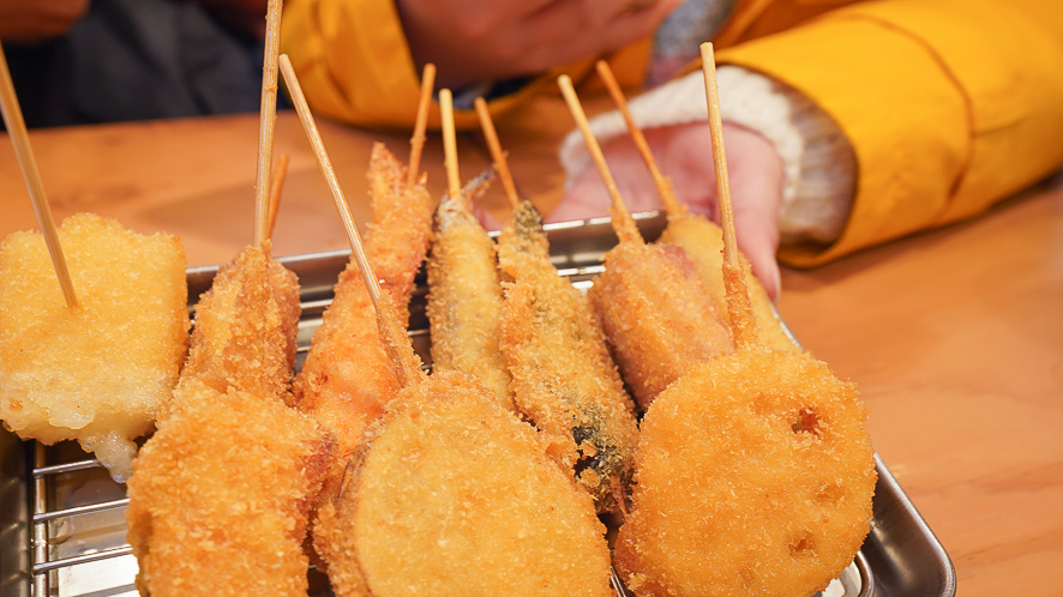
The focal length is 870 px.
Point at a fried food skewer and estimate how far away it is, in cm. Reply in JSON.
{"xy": [234, 519], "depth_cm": 14.8}
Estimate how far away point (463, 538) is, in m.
0.15
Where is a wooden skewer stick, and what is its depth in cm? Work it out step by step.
Location: (353, 233)
Edges: (283, 55), (408, 384)
Size in pixels = sqrt((408 - 283)**2 + (384 - 55)**2) = 352 px
True size ~ 6.8 cm
Depth = focal length * true size / size in pixels = 870 * 6.8 / 352 = 16.8 cm
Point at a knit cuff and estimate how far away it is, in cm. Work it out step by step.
Location: (762, 115)
Edges: (599, 115), (853, 178)
Size in pixels = sqrt((853 - 599)**2 + (178 - 115)**2) = 262 px
True size ~ 7.9 cm
Depth = focal length * true size / size in pixels = 870 * 7.9 / 262 = 26.2 cm
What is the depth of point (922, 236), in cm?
28.4
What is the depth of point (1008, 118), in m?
0.28
